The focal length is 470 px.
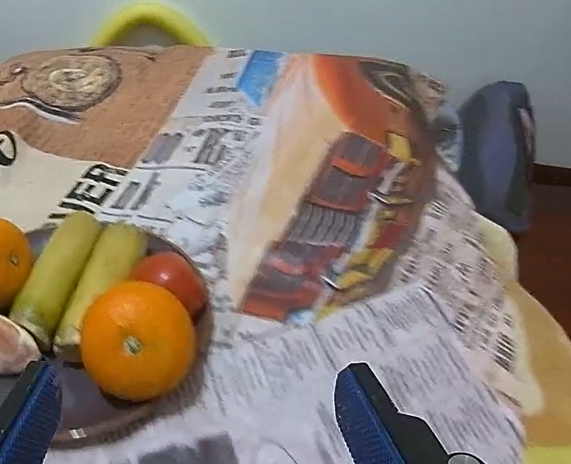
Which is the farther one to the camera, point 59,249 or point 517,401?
point 59,249

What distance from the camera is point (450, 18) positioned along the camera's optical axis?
126.0 cm

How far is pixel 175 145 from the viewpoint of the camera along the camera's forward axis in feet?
1.569

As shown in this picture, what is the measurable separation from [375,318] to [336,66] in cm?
37.7

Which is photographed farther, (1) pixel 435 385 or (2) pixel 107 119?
(2) pixel 107 119

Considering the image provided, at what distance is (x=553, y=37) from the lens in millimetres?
1281

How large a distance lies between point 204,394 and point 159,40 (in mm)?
1204

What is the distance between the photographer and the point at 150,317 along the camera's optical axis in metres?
0.230

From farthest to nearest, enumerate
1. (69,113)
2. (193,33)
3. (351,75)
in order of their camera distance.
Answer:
(193,33), (351,75), (69,113)

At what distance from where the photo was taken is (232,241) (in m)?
0.365

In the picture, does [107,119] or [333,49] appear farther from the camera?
[333,49]

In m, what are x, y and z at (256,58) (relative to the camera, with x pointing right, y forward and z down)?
(-0.033, 0.601, -0.231)

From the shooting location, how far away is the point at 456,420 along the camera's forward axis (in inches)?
10.38

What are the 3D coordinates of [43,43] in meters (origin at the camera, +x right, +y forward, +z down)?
(-0.705, 1.216, -0.589)

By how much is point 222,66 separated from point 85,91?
0.595ft

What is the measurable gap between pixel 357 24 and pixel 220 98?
0.905 metres

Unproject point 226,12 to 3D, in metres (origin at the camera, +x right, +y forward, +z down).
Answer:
(-0.145, 1.229, -0.621)

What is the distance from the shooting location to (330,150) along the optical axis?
18.06 inches

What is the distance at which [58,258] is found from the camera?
11.64 inches

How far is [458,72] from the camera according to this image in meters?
1.373

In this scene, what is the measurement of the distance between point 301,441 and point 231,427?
0.041 meters

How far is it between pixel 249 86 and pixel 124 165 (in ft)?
0.621

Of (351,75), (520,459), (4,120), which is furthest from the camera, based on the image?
(351,75)
